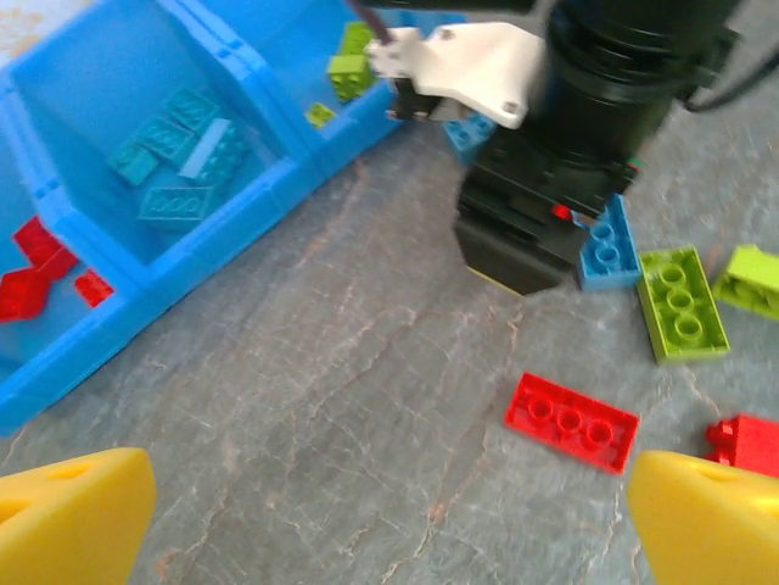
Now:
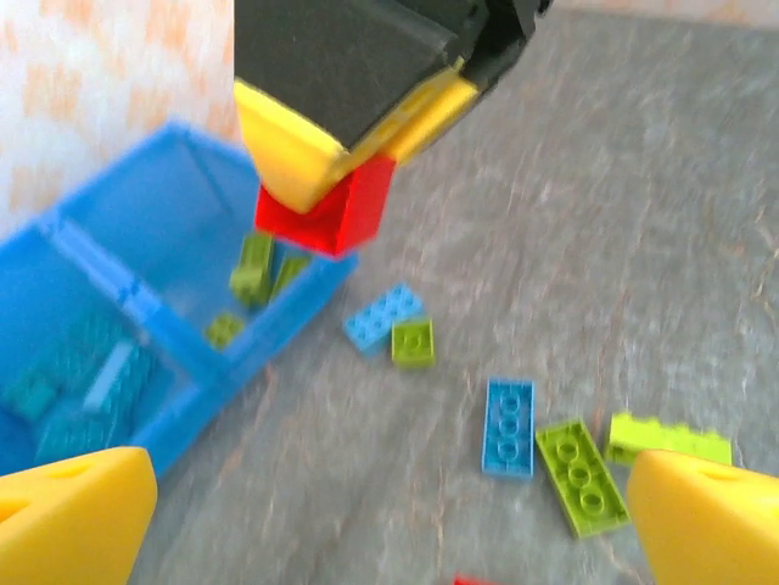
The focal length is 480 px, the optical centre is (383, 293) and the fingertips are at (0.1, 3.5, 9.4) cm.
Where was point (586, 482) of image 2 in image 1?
[686, 310]
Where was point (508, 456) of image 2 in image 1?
[607, 264]
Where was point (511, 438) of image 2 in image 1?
[610, 246]
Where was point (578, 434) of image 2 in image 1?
[688, 263]
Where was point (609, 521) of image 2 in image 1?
[703, 349]
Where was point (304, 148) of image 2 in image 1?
out of view
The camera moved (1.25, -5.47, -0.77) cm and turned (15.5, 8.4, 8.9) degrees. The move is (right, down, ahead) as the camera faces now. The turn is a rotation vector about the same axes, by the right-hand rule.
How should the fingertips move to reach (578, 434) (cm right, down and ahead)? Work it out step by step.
Match in image 1: (688, 263)
Lens distortion: small
With the camera's turn undone = (688, 263) rotated by (-15.5, -8.4, -8.9) degrees = (601, 352)
Parallax in y = 352 - 434 = -82 px
Pixels from centre = 352 - 293 = 59 px
Depth = (focal length * move down - pixels from centre * move ahead) / parallax = (480 * (-5.47) - 59 * (-0.77)) / (-82) = (-2625.6 - (-45.43)) / (-82) = -2580.17 / (-82) = 31.5 cm
Right of the camera = (x - centre x) * depth / focal length = (578 - 383) * 31.5 / 480 = 12.8 cm
Down from the camera = (y - centre y) * depth / focal length = (434 - 293) * 31.5 / 480 = 9.3 cm
From the fingertips = (right, down, depth) - fingertips = (12.8, 9.3, 31.5) - (0.1, 3.5, 9.4) = (12.7, 5.8, 22.1) cm
Between the fingers? no
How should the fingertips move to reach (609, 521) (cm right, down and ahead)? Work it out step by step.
Match in image 1: (703, 349)
Lens distortion: small
With the camera's turn undone = (703, 349) rotated by (-15.5, -8.4, -8.9) degrees = (638, 432)
Parallax in y = 432 - 521 = -89 px
Pixels from centre = 432 - 293 = 139 px
Depth = (focal length * move down - pixels from centre * move ahead) / parallax = (480 * (-5.47) - 139 * (-0.77)) / (-89) = (-2625.6 - (-107.03)) / (-89) = -2518.57 / (-89) = 28.3 cm
Right of the camera: about 13.5 cm
Down from the camera: about 13.5 cm
From the fingertips = (right, down, depth) - fingertips = (13.5, 13.5, 28.3) - (0.1, 3.5, 9.4) = (13.4, 10.0, 18.9) cm
Between the fingers? no
